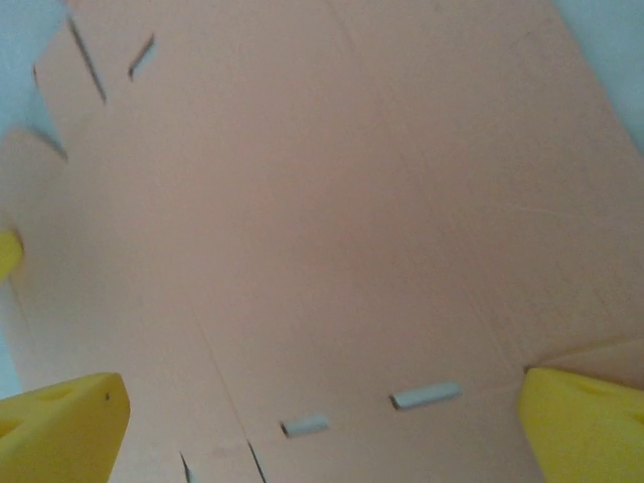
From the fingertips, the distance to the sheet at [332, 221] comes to 5 cm.
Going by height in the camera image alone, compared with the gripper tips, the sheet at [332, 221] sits higher.
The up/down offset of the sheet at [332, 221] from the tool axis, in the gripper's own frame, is 3 cm up.
